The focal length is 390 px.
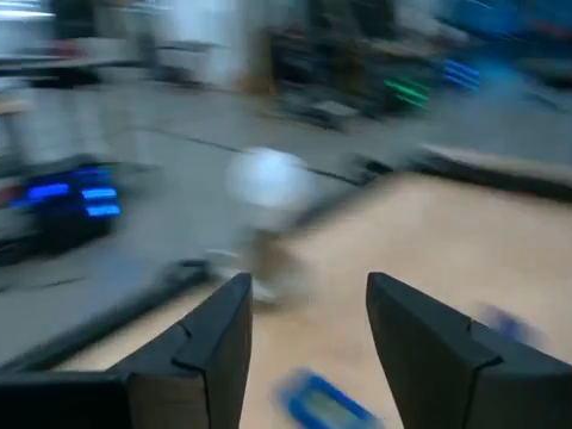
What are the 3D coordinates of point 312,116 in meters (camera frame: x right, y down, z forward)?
(0.314, -1.166, 4.610)

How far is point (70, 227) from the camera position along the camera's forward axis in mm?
2378

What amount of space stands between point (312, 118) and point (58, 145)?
2.750 meters

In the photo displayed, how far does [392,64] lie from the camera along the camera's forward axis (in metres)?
4.259

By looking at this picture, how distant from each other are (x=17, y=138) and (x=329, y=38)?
327.1 cm

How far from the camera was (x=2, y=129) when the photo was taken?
2.099 metres

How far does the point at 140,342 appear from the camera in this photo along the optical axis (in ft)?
1.220

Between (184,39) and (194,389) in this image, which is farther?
(184,39)

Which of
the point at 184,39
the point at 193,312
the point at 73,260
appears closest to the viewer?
the point at 193,312

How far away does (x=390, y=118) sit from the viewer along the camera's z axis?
14.644ft

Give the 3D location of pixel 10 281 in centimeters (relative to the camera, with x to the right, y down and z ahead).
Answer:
(-153.2, 37.4, 206.6)

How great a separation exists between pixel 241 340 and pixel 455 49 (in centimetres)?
479.2

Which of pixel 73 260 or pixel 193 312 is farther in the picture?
pixel 73 260

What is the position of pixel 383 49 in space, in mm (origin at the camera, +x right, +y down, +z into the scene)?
(1046, -1783, 4210)

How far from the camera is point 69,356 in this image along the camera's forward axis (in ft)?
1.137

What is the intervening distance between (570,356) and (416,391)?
1.167ft

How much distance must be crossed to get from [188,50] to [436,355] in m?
5.014

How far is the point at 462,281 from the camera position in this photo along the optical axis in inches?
17.61

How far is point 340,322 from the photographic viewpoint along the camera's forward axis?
1.285 ft

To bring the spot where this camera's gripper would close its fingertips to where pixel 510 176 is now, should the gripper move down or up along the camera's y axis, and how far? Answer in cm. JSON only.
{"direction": "up", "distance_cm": 8.7}

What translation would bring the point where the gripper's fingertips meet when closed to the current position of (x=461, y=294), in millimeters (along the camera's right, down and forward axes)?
(185, 67, 315)

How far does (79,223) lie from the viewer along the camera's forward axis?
2401 millimetres

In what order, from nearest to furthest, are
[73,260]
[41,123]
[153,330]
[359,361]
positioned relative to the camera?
[359,361] < [153,330] < [73,260] < [41,123]

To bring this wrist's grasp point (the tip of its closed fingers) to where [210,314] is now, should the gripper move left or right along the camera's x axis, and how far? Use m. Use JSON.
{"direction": "left", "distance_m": 0.022}

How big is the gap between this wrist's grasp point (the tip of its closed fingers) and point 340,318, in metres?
0.302

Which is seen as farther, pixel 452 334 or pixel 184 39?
pixel 184 39

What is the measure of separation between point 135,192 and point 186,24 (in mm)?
2409
